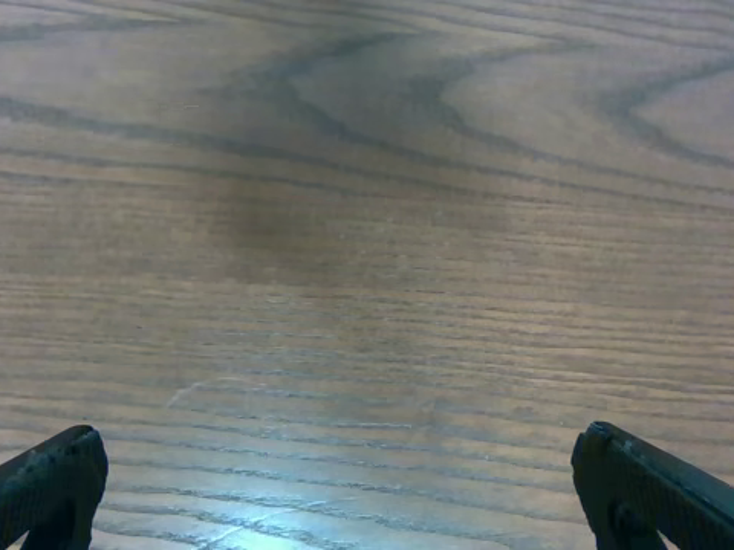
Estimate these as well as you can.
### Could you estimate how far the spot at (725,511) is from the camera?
Around 6.6 cm.

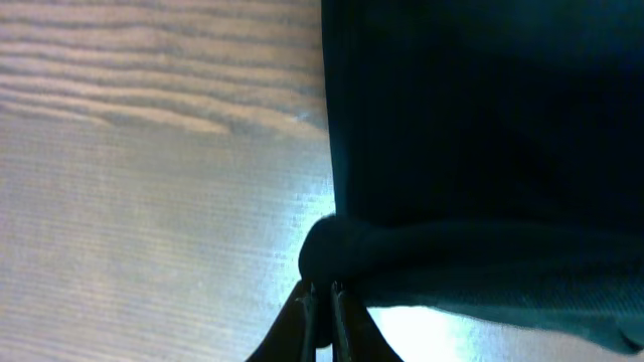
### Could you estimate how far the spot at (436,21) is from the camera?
Around 15.9 cm.

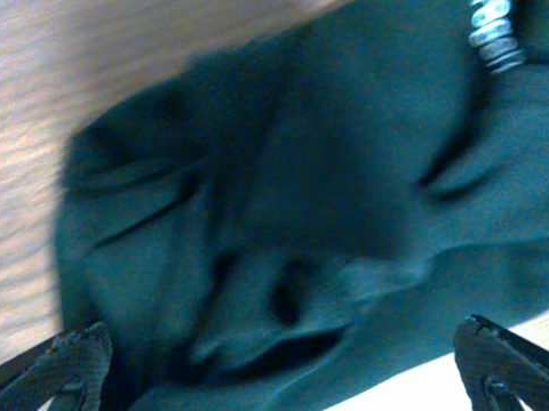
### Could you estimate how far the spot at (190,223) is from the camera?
Around 17.8 cm.

